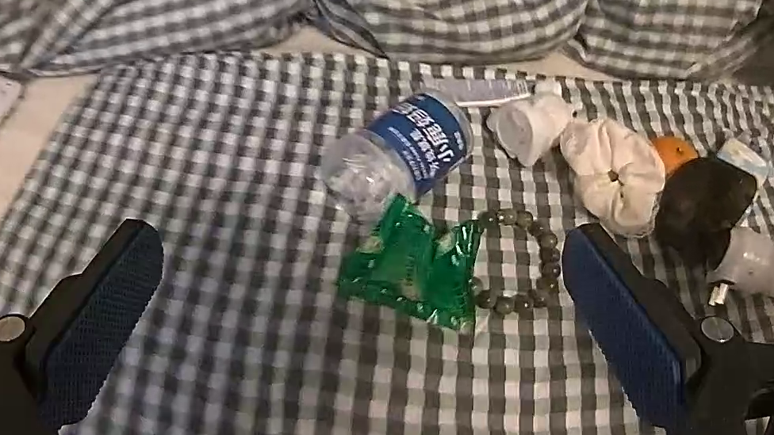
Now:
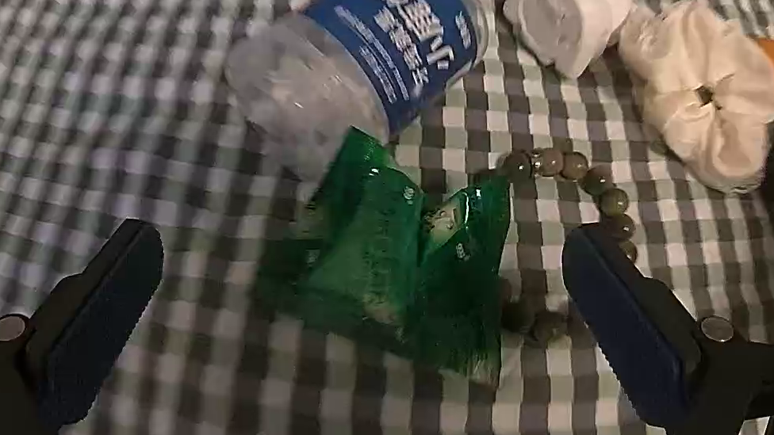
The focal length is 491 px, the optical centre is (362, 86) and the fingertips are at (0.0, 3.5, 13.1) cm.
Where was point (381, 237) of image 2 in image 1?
[411, 250]
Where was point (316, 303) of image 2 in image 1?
[373, 288]
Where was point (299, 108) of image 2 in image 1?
[367, 181]
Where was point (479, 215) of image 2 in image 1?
[463, 241]
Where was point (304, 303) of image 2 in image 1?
[366, 289]
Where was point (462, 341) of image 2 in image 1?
[454, 308]
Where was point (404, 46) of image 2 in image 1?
[425, 149]
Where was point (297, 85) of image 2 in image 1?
[365, 168]
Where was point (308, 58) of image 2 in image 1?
[373, 155]
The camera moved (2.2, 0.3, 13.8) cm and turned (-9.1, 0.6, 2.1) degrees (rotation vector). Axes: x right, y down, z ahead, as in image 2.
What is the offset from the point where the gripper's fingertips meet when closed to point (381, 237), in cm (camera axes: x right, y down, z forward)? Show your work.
Same point in image 1: (411, 250)
Lens distortion: too large to triangulate
Depth ≈ 14.4 cm
Right of the camera ≈ 0.6 cm
Down from the camera ≈ 4.6 cm
From the fingertips = (right, down, depth) - fingertips = (0.6, 4.6, 14.4) - (0.0, 3.5, 13.1) = (0.6, 1.1, 1.3) cm
Between the fingers? maybe
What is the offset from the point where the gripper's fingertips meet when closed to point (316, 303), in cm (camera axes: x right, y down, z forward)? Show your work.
Same point in image 1: (373, 288)
Lens distortion: noticeable, but triangulation still works here
Corrected for the turn = (373, 288) rotated by (9.1, -0.6, -2.1) degrees = (373, 201)
Shift in y = 201 - 303 = -102 px
Pixels from centre = 201 - 86 = 115 px
Depth = (focal length · move down - pixels from centre · move ahead) / shift = (491 · 0.3 - 115 · 13.8) / (-102) = (147.3 - 1587) / (-102) = -1439.7 / (-102) = 14.1 cm
Right of the camera ≈ -1.4 cm
Down from the camera ≈ 6.7 cm
From the fingertips = (right, down, depth) - fingertips = (-1.4, 6.7, 14.1) - (0.0, 3.5, 13.1) = (-1.4, 3.2, 1.0) cm
Between the fingers? no
